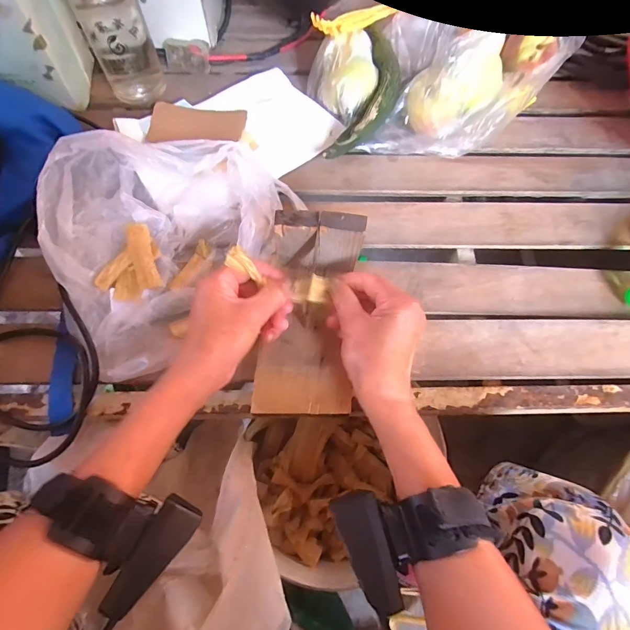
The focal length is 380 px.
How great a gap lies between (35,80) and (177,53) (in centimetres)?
17.2

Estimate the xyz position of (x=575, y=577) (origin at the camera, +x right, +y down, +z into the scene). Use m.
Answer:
(0.151, 0.152, 0.219)

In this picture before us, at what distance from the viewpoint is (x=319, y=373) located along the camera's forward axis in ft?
1.092

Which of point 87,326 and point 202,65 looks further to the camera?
point 202,65

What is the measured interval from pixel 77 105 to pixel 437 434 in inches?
23.57

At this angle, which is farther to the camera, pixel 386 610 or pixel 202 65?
pixel 202 65

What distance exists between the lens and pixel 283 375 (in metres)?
0.332

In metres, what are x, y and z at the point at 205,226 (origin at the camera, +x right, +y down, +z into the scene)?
(-0.115, -0.094, 0.402)

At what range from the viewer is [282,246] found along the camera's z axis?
0.337m

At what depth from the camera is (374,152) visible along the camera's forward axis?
0.473 m

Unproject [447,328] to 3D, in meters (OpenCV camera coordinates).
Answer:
(0.132, 0.014, 0.377)

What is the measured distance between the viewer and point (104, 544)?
9.04 inches

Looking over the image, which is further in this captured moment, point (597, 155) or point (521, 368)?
point (597, 155)

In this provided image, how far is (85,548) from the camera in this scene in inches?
8.62

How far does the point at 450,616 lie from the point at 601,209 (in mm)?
456

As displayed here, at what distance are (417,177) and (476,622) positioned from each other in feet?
1.374

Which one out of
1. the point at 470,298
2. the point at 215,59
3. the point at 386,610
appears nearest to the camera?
the point at 386,610

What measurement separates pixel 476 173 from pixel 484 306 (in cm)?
18.3

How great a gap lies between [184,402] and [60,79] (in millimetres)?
430

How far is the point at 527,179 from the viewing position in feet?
1.519

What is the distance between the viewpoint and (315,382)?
330 millimetres

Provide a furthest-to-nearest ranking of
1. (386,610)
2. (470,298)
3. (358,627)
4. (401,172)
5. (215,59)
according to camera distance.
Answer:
(358,627)
(215,59)
(401,172)
(470,298)
(386,610)

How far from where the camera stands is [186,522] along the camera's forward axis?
25.8cm
